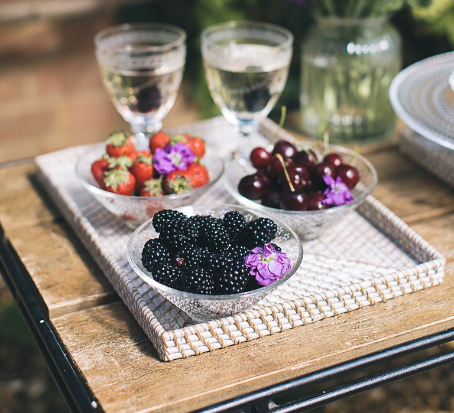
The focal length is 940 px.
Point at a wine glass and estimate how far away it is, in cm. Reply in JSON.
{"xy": [142, 71], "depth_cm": 88.1}
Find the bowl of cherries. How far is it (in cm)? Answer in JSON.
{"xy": [301, 184], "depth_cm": 77.3}
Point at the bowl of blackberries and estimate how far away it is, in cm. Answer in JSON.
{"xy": [213, 258], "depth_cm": 66.4}
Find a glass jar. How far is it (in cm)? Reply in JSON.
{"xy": [349, 78], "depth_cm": 96.7}
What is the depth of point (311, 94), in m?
1.000
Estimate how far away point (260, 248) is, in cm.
67.8
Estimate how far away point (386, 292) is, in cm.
71.8
